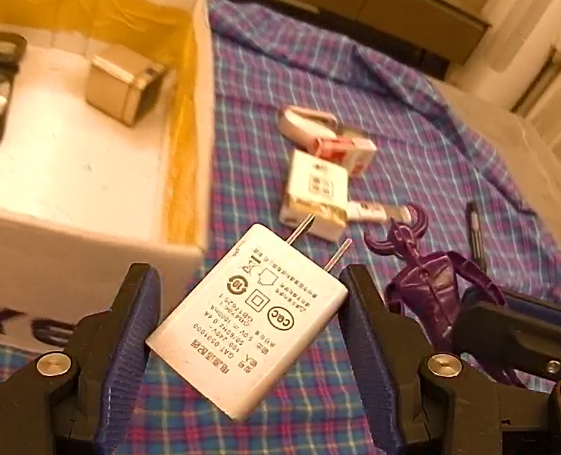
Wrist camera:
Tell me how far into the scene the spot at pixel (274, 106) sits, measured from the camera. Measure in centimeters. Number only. 47.5
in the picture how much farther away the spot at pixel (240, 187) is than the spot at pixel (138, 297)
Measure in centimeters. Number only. 28.1
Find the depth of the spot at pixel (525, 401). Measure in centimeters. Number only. 7.8
